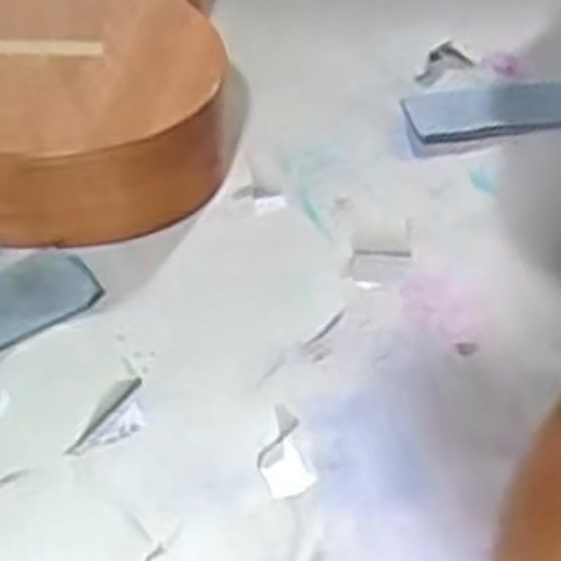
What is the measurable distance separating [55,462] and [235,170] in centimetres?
23.9

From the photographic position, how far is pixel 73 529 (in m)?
0.541

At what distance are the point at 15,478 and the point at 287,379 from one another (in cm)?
15.5

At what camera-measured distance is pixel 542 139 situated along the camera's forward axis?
0.745 m

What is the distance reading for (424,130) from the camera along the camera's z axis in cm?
74.8

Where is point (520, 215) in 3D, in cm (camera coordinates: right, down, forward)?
(15.3, -4.1, 68.9)

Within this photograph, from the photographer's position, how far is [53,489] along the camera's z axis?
21.91 inches

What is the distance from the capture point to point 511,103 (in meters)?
0.765

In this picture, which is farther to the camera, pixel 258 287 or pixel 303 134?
pixel 303 134

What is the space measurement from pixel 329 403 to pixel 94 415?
129 mm

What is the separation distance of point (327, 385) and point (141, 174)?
0.577 ft

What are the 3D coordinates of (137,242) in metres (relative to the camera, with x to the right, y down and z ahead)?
(-0.090, -0.024, 0.680)

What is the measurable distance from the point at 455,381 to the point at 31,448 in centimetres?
23.6

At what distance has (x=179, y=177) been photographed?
26.98 inches

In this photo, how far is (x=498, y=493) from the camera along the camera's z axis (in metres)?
0.555

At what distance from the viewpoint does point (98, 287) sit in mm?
651

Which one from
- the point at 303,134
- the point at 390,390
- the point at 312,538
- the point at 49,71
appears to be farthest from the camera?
the point at 303,134

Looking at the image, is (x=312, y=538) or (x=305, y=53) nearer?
(x=312, y=538)

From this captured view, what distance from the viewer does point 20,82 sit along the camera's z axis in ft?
2.164

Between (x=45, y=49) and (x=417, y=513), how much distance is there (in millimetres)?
367

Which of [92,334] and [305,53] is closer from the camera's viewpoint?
[92,334]

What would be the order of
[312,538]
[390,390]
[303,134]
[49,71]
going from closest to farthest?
1. [312,538]
2. [390,390]
3. [49,71]
4. [303,134]

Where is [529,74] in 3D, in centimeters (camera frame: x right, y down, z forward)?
(18.4, -15.2, 79.5)
